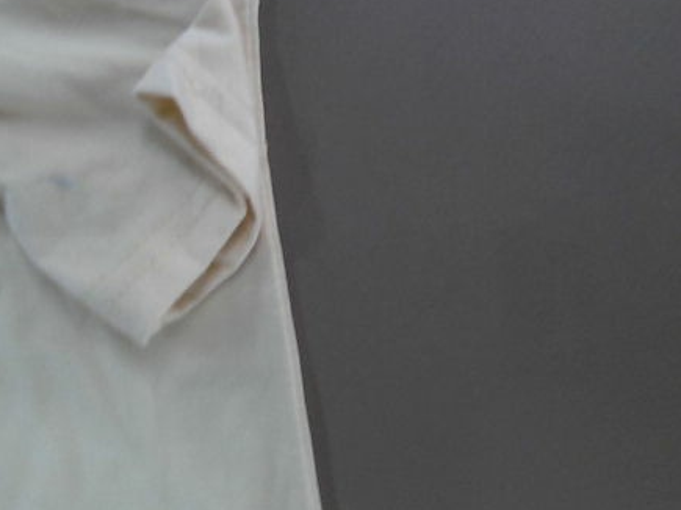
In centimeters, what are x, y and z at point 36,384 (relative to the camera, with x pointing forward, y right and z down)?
(21.1, -8.8, 3.8)

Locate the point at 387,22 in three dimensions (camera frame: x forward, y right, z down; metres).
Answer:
(0.201, 0.013, -0.065)

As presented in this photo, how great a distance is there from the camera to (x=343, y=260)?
8.04 inches

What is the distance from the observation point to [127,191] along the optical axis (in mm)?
200

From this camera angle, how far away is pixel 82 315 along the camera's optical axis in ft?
0.69

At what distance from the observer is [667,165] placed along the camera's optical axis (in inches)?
7.74

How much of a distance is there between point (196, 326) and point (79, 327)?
0.04 m

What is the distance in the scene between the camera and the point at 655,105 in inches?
7.72

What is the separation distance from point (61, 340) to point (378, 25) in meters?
0.13

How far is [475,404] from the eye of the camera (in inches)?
8.00

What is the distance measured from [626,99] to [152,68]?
0.13 metres

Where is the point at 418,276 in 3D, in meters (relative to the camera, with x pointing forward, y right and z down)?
(0.203, 0.022, 0.006)

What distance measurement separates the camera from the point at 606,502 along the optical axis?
201mm

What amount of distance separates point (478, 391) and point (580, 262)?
4.5 cm

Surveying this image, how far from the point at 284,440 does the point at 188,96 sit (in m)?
0.10

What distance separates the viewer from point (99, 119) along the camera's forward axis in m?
0.20

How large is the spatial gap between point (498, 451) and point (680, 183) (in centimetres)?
8.8

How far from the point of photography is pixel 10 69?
199mm
